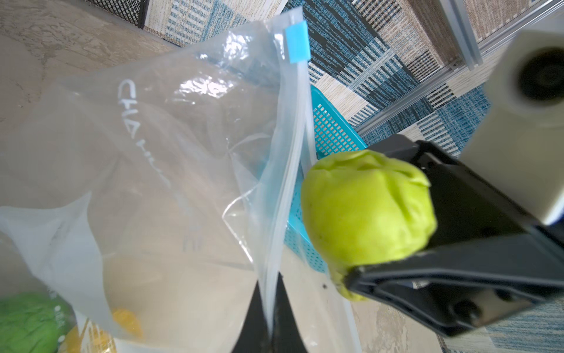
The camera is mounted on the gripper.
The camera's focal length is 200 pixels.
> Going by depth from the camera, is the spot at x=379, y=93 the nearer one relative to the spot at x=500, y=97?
No.
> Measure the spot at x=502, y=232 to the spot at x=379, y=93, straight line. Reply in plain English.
Just about 721 millimetres.
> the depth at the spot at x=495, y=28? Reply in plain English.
540 millimetres from the camera.
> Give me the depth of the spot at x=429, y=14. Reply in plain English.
488 millimetres from the camera.
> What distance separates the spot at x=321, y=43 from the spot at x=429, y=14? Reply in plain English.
Roughly 272 millimetres.
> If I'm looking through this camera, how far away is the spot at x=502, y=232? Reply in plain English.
It's 94 millimetres away.
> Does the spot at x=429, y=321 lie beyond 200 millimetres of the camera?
No.
